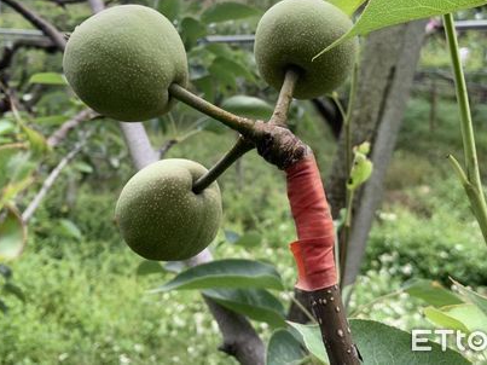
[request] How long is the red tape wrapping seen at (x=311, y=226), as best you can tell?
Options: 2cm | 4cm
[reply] 4cm
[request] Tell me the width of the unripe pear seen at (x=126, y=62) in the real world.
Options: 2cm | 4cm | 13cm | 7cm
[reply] 4cm
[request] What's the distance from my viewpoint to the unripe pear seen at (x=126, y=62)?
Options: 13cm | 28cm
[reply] 28cm
